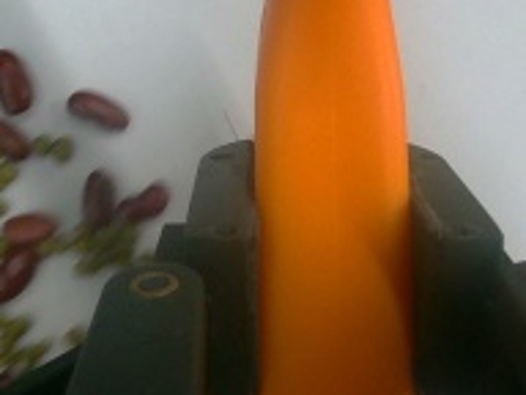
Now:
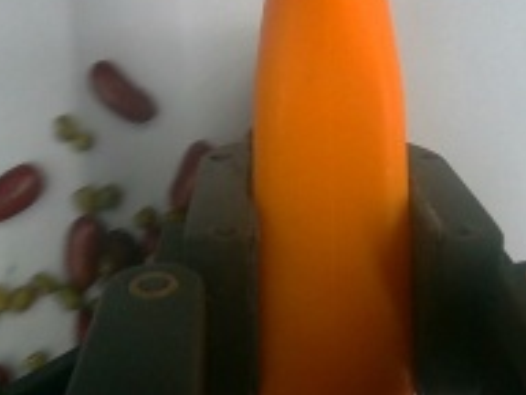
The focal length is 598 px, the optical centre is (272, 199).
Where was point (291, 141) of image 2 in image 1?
moved
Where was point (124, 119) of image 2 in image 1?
out of view
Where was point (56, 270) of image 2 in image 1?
out of view
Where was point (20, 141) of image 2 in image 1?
out of view
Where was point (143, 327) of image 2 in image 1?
on the gripper
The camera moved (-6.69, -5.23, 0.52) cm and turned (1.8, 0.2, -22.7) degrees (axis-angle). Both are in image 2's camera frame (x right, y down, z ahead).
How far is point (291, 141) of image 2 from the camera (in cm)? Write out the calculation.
Match in image 1: it moved, so can't triangulate
Estimated depth ≈ 7.3 cm
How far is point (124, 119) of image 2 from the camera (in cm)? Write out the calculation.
Match in image 1: out of view, so can't triangulate
Estimated depth ≈ 12.9 cm
